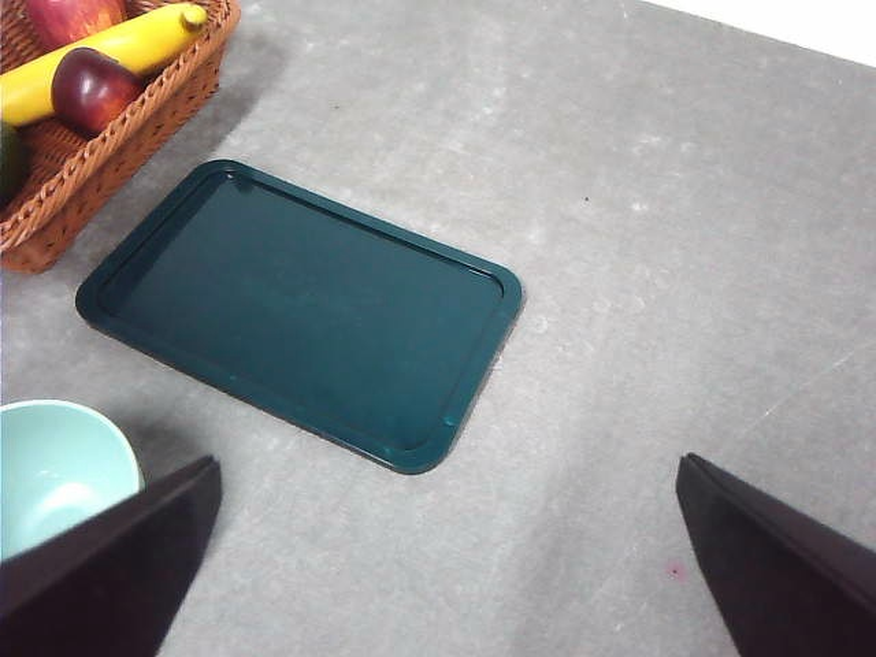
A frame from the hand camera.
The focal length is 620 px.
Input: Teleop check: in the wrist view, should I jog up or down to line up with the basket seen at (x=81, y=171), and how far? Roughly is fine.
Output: Up by 0.02 metres.
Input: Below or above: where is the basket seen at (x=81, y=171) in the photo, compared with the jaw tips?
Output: Above.
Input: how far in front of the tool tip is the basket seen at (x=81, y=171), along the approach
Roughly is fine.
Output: Around 0.30 metres.
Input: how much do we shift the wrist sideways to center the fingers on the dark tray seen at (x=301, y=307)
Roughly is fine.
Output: Left by 0.10 metres.
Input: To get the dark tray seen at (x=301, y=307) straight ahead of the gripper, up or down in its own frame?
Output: Down.
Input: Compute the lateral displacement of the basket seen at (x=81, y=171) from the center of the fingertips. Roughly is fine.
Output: Left by 0.24 metres.
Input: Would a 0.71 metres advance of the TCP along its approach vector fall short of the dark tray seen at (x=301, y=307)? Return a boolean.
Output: False
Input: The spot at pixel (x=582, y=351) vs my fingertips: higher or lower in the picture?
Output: Higher.
